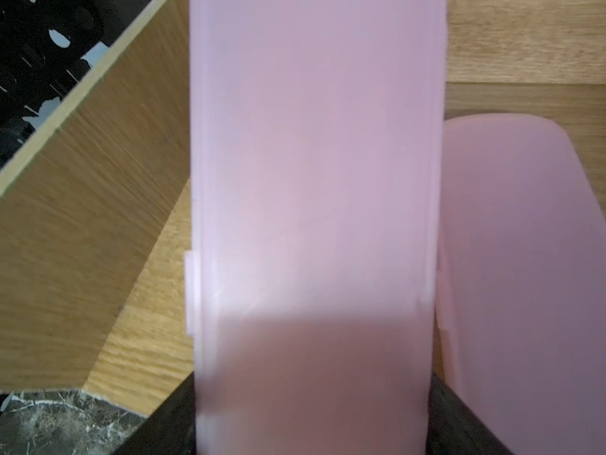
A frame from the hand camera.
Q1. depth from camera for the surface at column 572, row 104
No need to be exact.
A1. 7 inches

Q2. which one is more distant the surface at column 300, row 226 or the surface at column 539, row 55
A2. the surface at column 539, row 55

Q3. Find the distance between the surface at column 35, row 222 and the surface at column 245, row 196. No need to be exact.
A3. 5 inches

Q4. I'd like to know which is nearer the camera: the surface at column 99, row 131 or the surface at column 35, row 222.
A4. the surface at column 35, row 222

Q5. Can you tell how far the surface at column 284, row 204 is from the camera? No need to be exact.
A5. 3 inches

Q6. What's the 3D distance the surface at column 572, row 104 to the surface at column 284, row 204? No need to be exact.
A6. 9 inches

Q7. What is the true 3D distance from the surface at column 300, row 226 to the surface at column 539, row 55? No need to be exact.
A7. 8 inches

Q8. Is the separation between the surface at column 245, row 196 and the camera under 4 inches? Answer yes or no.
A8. yes

